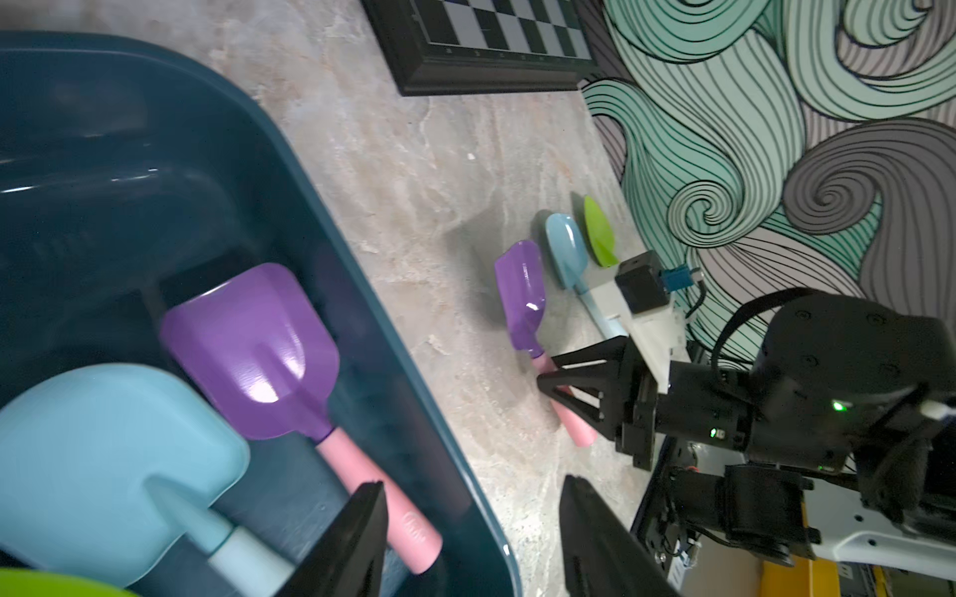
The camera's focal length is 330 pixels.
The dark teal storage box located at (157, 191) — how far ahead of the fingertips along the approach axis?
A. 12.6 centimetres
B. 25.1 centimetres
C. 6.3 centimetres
A.
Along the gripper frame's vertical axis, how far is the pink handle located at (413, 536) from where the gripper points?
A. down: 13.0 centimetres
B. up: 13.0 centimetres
A.
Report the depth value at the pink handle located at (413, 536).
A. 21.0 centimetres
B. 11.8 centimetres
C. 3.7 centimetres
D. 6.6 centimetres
A.
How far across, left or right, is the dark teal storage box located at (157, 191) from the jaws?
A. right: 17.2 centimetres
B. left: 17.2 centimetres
B.
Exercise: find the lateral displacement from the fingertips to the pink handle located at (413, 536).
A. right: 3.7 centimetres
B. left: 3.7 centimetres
B.
